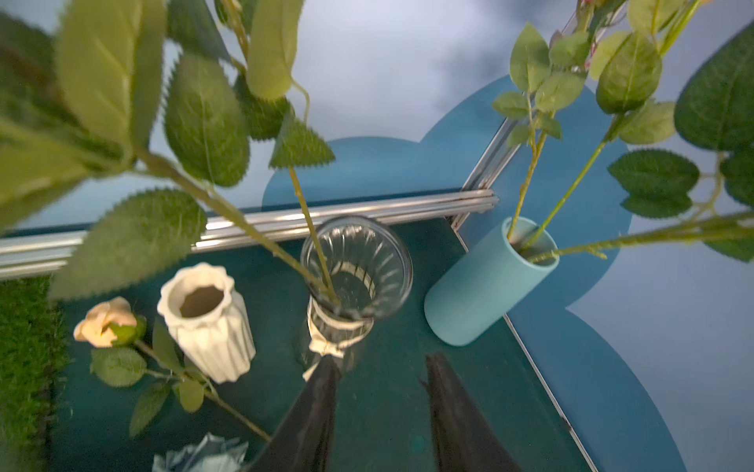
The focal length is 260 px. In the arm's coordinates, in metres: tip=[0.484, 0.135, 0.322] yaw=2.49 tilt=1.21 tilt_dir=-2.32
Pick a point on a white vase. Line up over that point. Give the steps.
White vase: pixel (212, 332)
Where the gripper would land: (317, 450)
Error right in the image ≈ -0.108 m
Error up in the image ≈ 0.061 m
Image right, in the arm's axes = (cos(yaw), sin(yaw)) = (cos(2.49), sin(2.49)) = (-0.795, 0.606)
Image up, in the arm's axes = (-sin(yaw), cos(yaw)) = (-0.606, -0.795)
Move = error right · image right + error up · image up = -0.108 · (-0.795, 0.606) + 0.061 · (-0.606, -0.795) = (0.049, -0.114) m
New position = tip + move = (0.484, 0.135) + (0.049, -0.114) = (0.533, 0.021) m
Distance to move = √(0.049² + (-0.114)²) = 0.124 m
Lined up before moving (within 0.02 m)? 0.124 ≥ 0.02, so no
